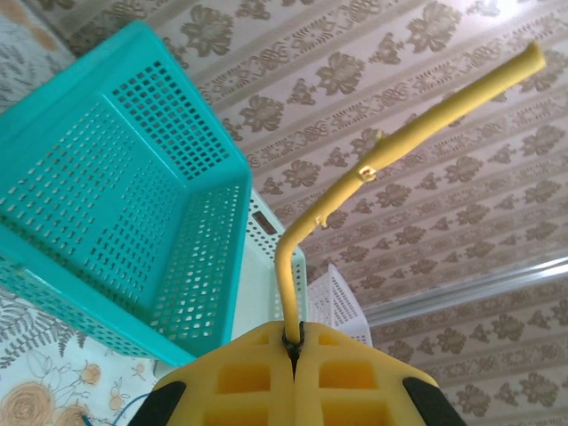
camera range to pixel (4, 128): 21.7 centimetres
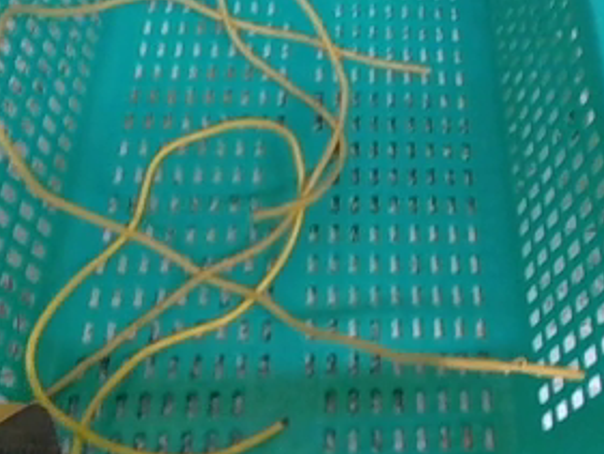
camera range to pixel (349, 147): 40.4 centimetres
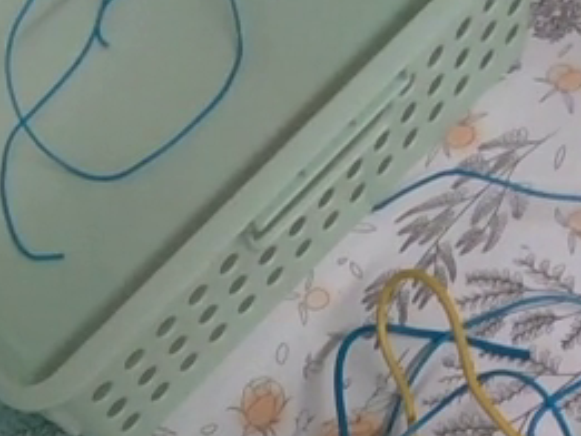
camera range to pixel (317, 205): 31.2 centimetres
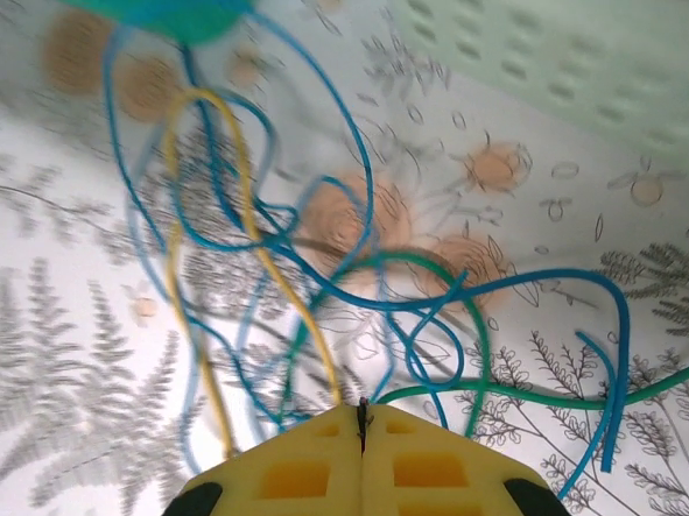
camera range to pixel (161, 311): 18.5 centimetres
